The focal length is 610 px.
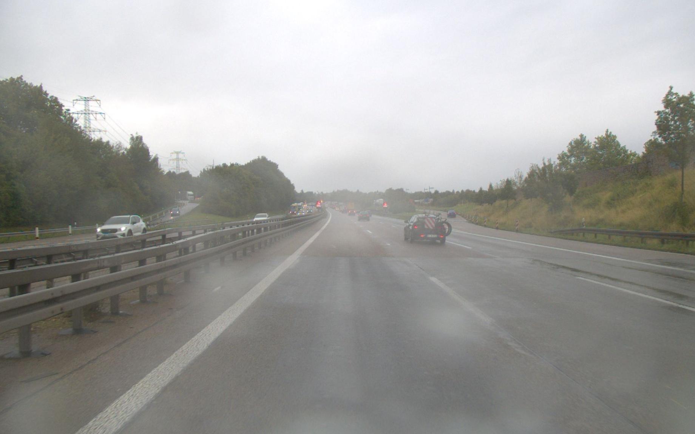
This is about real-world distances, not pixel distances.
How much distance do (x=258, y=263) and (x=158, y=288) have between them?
5499mm

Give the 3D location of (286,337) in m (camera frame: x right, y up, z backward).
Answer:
(-0.73, -1.36, -7.24)

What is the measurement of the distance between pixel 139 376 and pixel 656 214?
119ft

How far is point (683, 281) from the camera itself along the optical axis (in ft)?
42.5

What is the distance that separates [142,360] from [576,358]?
14.8 feet

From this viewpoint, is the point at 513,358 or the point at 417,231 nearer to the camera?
the point at 513,358

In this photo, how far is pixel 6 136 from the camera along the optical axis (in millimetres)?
65839

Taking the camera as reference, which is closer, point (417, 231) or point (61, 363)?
point (61, 363)

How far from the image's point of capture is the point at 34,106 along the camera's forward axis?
263 feet

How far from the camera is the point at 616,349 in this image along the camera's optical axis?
6.60 meters

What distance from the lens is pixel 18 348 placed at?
20.3 ft

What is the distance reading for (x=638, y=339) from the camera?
283 inches

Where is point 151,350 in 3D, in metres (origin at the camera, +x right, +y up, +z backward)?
(-2.15, -1.40, -6.73)

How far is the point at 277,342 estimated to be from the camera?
7006 mm

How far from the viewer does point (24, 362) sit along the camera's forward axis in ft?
20.3

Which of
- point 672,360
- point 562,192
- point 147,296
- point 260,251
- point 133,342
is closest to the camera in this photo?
point 672,360

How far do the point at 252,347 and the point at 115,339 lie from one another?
185 cm

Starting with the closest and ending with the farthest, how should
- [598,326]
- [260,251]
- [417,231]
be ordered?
[598,326] → [260,251] → [417,231]

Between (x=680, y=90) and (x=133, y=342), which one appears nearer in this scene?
(x=133, y=342)

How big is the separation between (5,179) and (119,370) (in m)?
63.5

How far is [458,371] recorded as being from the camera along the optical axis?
18.7 feet

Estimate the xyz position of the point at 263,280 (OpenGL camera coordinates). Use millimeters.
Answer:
(-1785, -1301, -13055)

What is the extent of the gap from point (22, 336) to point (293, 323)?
10.5 ft
